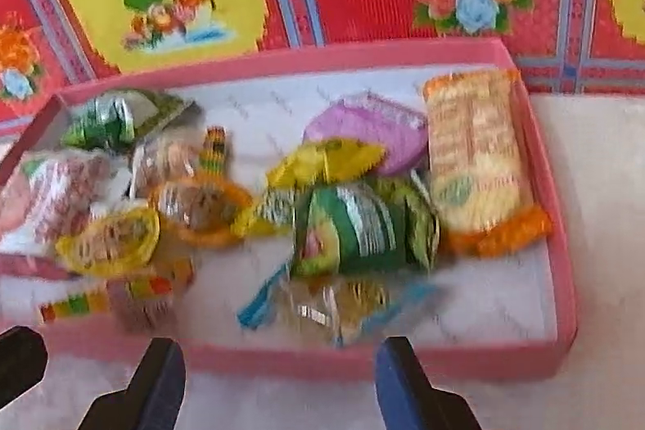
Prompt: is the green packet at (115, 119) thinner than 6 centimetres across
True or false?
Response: True

